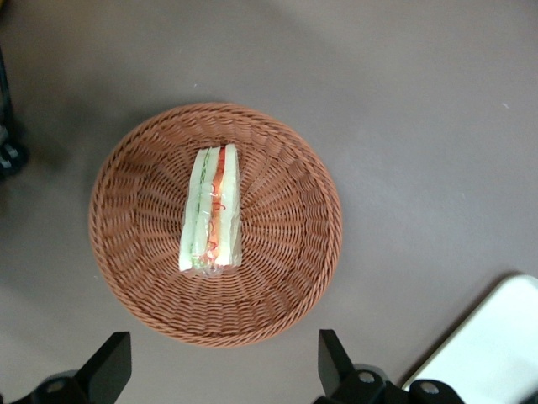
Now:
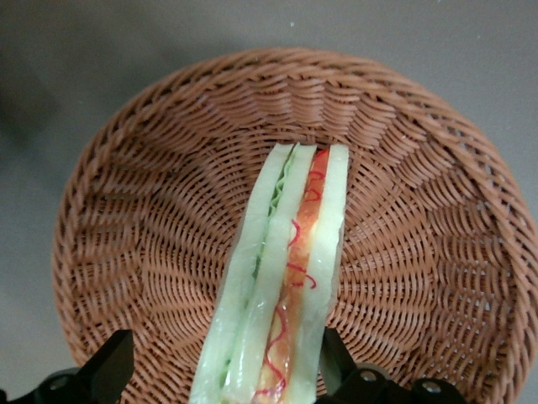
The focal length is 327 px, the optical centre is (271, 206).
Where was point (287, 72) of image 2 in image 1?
[194, 115]
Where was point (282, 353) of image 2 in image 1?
[214, 235]
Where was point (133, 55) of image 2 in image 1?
[109, 116]
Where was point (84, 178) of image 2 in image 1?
[102, 187]
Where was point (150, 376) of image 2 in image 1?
[158, 298]
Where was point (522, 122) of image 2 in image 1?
[323, 114]
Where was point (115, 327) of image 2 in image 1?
[132, 272]
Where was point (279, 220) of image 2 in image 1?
[205, 185]
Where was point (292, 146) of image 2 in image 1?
[207, 149]
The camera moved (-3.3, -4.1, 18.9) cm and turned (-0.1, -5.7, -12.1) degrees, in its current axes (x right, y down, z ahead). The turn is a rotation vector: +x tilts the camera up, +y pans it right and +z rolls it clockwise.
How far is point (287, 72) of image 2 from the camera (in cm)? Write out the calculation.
Match in image 1: (194, 115)
Lens distortion: small
Corrected for the turn = (194, 115) rotated by (0.1, 5.7, 12.1) degrees = (248, 105)
Shift in x = 248 - 287 = -39 px
Pixels from centre = 248 - 271 = -23 px
Depth = (focal length * move right - pixels from centre * move ahead) / shift = (327 * (-3.3) - (-23) * 18.9) / (-39) = (-1079.1 - (-434.7)) / (-39) = -644.4 / (-39) = 16.5 cm
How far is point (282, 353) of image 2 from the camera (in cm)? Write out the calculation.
Match in image 1: (214, 235)
Lens distortion: small
Corrected for the turn = (214, 235) rotated by (0.1, 5.7, 12.1) degrees = (242, 225)
Shift in y = 225 - 353 = -128 px
Pixels from centre = 225 - 206 = 19 px
Depth = (focal length * move down - pixels from centre * move ahead) / shift = (327 * (-4.1) - 19 * 18.9) / (-128) = (-1340.7 - 359.1) / (-128) = -1699.8 / (-128) = 13.3 cm
